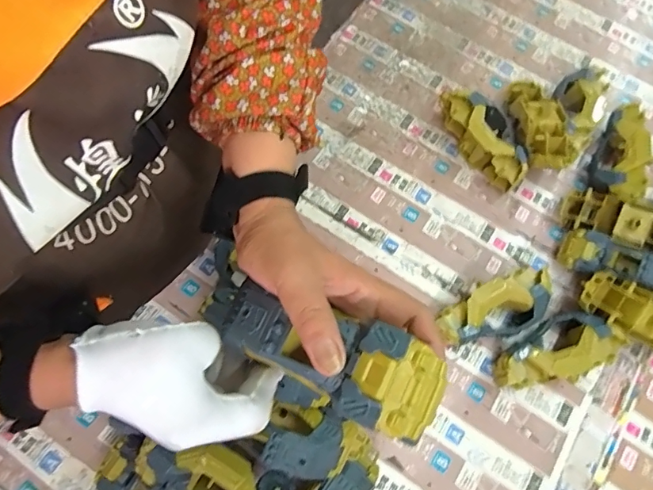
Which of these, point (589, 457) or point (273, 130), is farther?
point (589, 457)

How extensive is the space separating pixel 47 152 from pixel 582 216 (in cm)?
64.1

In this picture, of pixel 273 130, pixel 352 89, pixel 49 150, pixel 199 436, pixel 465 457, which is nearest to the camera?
pixel 49 150

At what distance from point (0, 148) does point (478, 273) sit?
564mm

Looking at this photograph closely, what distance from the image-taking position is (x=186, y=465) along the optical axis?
0.436 meters

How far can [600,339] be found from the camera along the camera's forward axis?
56.6 centimetres

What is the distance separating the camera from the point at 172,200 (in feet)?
1.234

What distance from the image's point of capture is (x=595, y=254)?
0.611 meters

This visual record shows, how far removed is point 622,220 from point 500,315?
20.9cm

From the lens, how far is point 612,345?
56.4 centimetres

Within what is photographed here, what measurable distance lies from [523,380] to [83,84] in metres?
0.534

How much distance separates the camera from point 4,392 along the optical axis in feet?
0.927

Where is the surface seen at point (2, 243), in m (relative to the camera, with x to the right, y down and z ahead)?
(-0.164, -0.001, 0.235)

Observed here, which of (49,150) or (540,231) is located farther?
(540,231)

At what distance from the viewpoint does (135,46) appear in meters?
0.230

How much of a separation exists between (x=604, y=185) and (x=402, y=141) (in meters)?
0.291

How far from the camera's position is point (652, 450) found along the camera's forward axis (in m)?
0.573

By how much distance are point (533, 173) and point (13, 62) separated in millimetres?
688

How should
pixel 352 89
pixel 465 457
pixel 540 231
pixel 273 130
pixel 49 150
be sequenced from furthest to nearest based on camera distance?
pixel 352 89, pixel 540 231, pixel 465 457, pixel 273 130, pixel 49 150

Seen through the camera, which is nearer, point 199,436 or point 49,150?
point 49,150

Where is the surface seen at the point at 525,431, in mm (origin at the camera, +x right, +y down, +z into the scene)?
(246, 230, 573)

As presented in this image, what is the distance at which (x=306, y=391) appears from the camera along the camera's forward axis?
0.438 meters

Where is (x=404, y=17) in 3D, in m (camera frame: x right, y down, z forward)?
(0.135, -0.392, 0.803)
